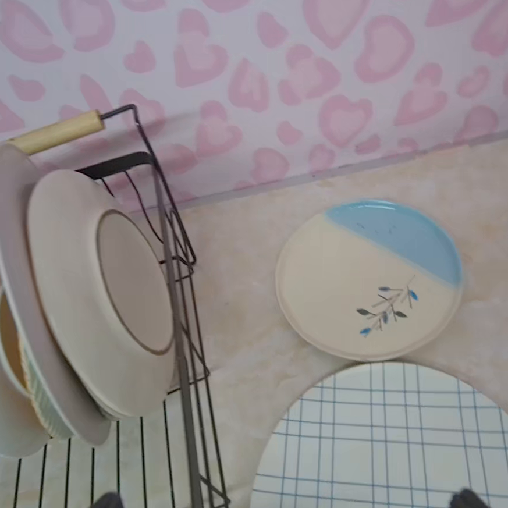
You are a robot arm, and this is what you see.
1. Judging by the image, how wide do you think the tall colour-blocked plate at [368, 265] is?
20.9 centimetres.
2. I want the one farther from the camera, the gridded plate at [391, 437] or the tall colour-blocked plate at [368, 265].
The tall colour-blocked plate.
